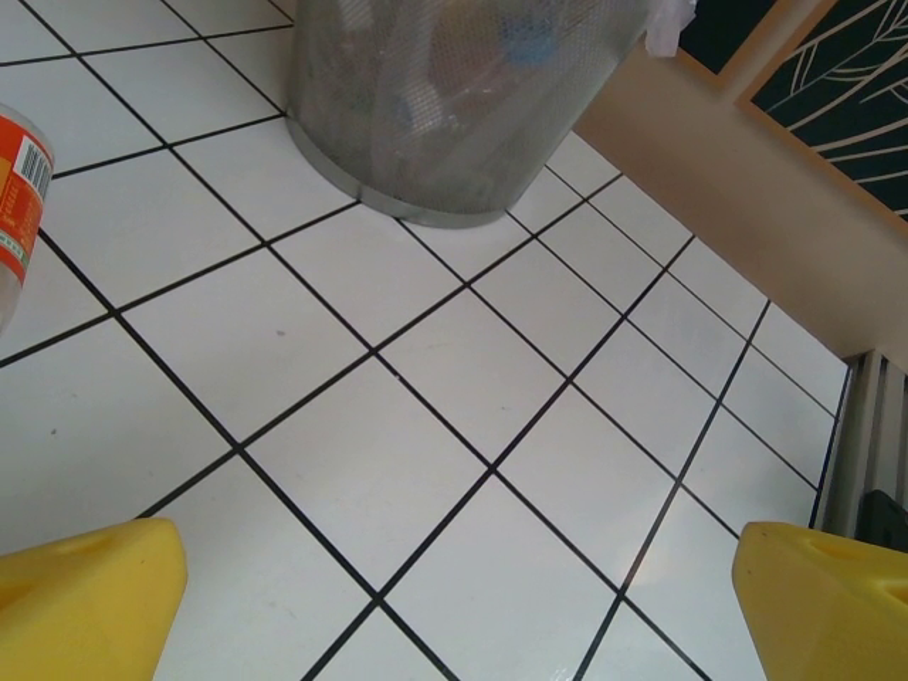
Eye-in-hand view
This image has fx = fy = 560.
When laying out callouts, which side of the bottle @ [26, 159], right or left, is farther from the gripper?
left
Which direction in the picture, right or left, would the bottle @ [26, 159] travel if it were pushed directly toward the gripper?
right
